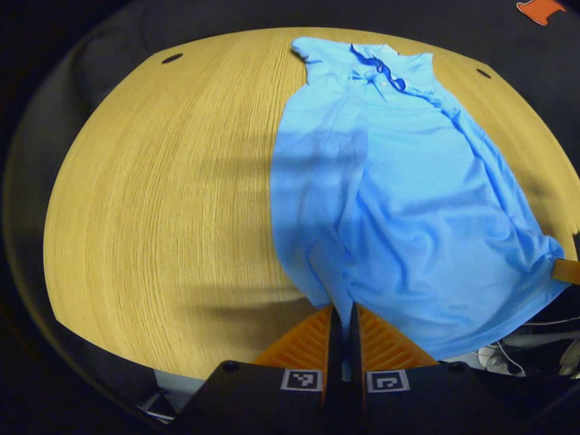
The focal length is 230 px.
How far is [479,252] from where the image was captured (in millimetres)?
162

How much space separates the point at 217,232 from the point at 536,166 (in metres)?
0.499

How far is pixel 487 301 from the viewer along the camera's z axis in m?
0.142

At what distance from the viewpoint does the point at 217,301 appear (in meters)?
0.168

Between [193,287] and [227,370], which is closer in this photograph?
[227,370]

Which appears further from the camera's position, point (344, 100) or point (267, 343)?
point (344, 100)

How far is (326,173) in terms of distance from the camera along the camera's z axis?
202 mm

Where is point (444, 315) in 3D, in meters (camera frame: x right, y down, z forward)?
(0.124, 0.098, 0.143)

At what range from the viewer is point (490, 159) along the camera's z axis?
0.202 m

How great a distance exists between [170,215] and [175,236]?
1.02 inches

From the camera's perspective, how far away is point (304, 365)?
0.268ft

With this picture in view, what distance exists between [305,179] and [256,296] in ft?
0.397

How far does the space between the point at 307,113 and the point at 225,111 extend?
107 millimetres

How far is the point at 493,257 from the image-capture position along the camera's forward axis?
0.158 metres

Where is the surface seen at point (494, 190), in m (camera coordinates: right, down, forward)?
(0.243, -0.037, 0.190)

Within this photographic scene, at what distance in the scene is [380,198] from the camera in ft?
0.624

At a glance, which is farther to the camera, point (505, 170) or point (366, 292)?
point (505, 170)
